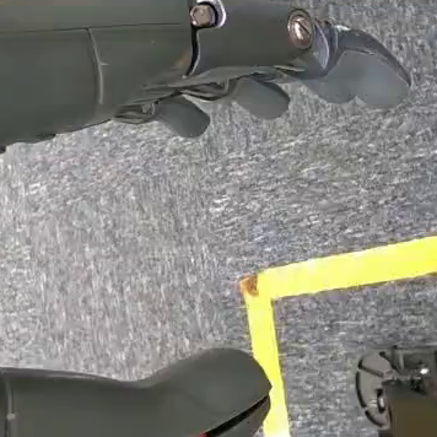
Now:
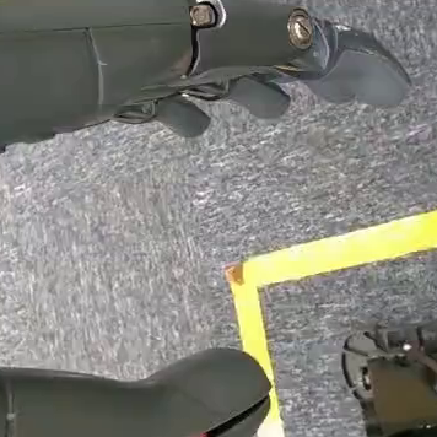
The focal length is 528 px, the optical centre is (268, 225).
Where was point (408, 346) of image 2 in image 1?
[425, 370]
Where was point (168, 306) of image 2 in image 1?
[180, 313]
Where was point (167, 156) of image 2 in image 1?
[185, 162]
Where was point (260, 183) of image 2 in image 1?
[279, 194]
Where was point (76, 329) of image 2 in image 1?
[86, 331]
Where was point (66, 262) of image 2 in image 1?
[78, 263]
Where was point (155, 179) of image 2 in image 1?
[171, 185]
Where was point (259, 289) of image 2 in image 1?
[273, 301]
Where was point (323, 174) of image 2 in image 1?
[344, 188]
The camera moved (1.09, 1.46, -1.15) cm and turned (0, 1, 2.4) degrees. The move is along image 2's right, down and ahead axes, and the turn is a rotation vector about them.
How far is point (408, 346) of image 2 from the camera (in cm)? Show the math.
Same point in image 1: (425, 370)
Lens distortion: small
Without the rotation = (425, 370) rotated by (0, -1, -2.4) degrees = (421, 363)
Disparity in y = 363 - 346 = 17 px
Pixels from centre = 363 - 225 = 138 px
Depth = (focal length * move down - pixels from centre * move ahead) / disparity = (528 * 1.46 - 138 * (-1.15)) / 17 = (770.88 - (-158.7)) / 17 = 929.58 / 17 = 54.7 cm
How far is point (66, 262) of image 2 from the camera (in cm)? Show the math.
Same point in image 1: (78, 263)
Lens distortion: small
Without the rotation = (78, 263) rotated by (0, -1, -2.4) degrees = (69, 271)
Disparity in y = 271 - 262 = 9 px, too small to triangulate
Depth ~ 85.1 cm
